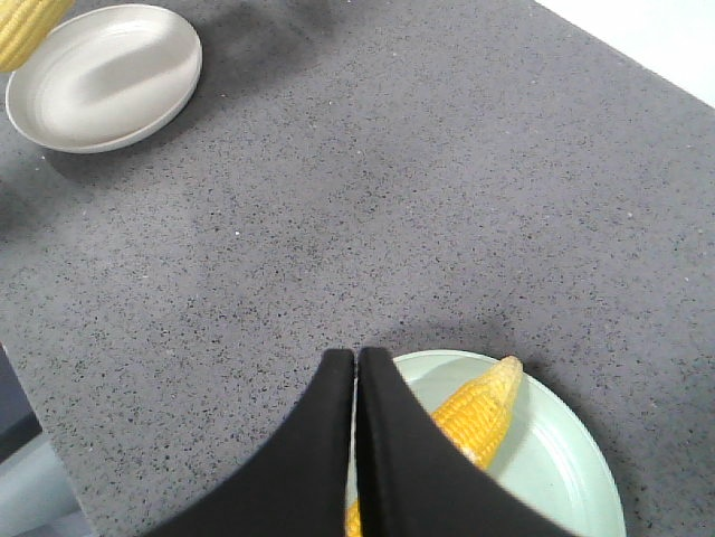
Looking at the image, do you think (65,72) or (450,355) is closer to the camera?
(450,355)

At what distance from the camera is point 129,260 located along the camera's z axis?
0.457m

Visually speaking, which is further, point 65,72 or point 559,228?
point 65,72

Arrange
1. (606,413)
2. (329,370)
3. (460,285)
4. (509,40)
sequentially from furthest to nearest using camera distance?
(509,40) > (460,285) > (606,413) > (329,370)

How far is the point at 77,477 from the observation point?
37.6cm

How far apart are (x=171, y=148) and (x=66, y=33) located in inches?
7.75

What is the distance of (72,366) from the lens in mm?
415

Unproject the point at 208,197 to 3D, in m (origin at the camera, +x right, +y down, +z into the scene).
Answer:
(-0.129, -0.048, 0.482)

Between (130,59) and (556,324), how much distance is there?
474mm

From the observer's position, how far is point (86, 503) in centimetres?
36.8

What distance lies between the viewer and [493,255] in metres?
0.432

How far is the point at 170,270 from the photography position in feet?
1.472

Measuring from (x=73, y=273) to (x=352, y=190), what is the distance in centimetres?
23.7

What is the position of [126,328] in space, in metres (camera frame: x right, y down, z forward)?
(-0.176, 0.057, 0.427)

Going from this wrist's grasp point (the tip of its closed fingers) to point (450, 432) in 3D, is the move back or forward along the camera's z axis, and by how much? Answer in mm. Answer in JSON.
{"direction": "forward", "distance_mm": 212}

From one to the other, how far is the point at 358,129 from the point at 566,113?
0.185 meters

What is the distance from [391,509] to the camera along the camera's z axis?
64 millimetres

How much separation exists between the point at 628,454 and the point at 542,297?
11.6 cm

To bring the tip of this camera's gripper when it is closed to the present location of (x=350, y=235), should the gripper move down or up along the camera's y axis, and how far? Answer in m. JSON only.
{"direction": "up", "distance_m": 0.044}

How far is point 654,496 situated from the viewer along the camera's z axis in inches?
13.53

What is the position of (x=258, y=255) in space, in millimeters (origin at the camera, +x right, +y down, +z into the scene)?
(-80, 2, 449)

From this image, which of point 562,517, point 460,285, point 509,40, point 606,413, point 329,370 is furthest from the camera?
point 509,40

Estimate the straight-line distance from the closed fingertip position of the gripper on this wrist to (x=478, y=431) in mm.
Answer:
235

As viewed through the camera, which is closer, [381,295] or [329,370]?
[329,370]

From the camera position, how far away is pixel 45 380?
16.17 inches

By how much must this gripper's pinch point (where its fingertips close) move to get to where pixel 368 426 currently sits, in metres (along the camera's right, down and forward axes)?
(0.002, -0.002, -0.031)

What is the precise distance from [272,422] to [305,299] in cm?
9.3
